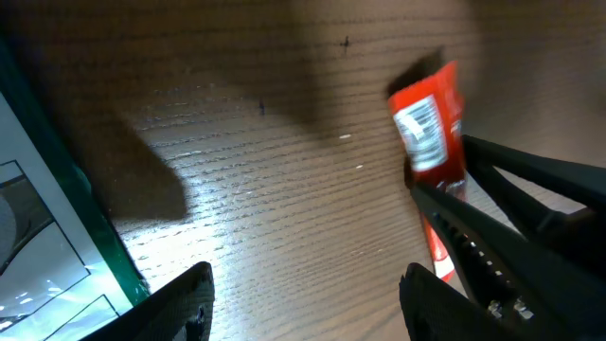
If the hand keeps moving straight where it points, how far until the fingertips are level with the red packet seen at (426, 104)? (Unit: metres) Leave out the unit.
0.054

Do I correct left or right to get aligned with the red packet seen at (426, 104)?
right

